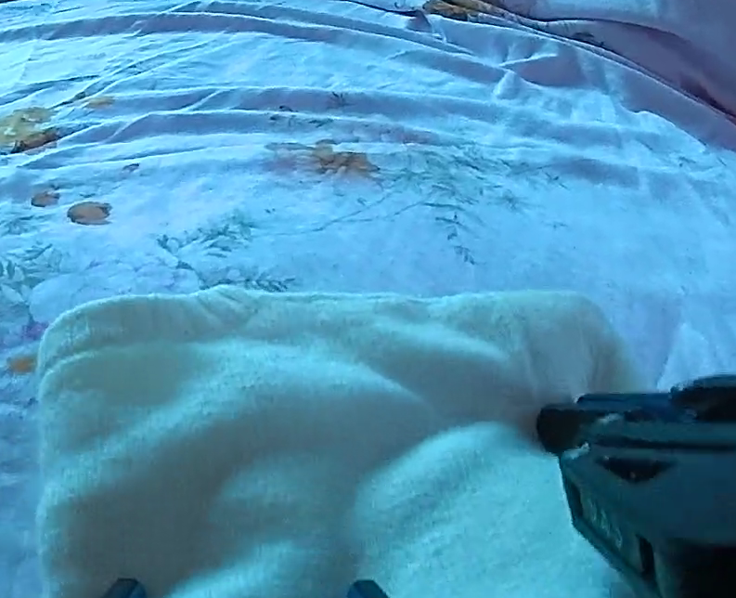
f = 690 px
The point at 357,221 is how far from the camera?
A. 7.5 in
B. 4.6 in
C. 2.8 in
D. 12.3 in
D.

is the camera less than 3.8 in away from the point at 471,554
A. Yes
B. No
B.

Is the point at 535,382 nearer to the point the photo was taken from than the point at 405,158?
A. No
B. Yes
B.

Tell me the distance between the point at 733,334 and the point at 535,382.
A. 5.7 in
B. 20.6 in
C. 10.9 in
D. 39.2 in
A.

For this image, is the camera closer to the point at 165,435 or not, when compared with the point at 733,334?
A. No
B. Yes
B.

